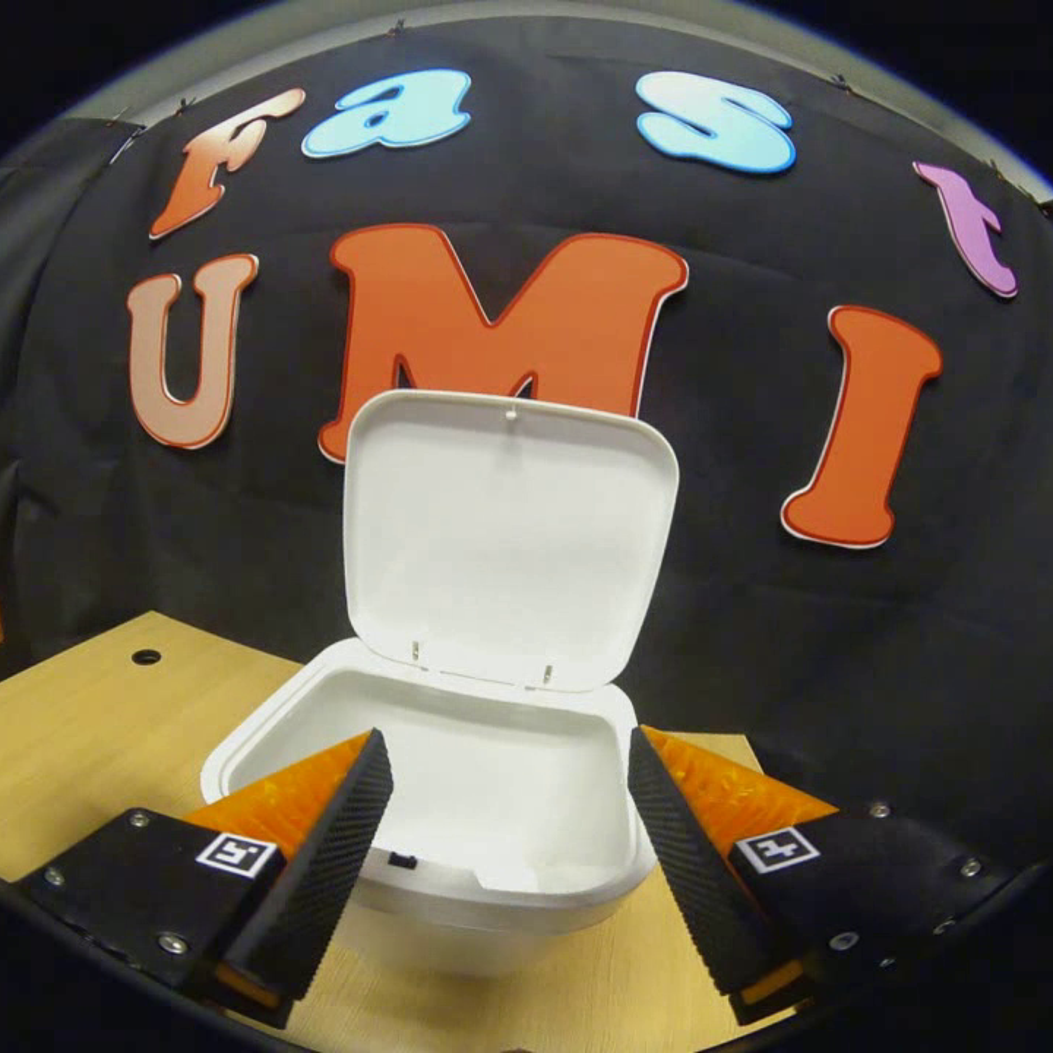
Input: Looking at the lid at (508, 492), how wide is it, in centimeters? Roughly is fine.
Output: That'd be about 20 centimetres.
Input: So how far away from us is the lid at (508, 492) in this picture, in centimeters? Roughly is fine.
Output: 26 centimetres, roughly.
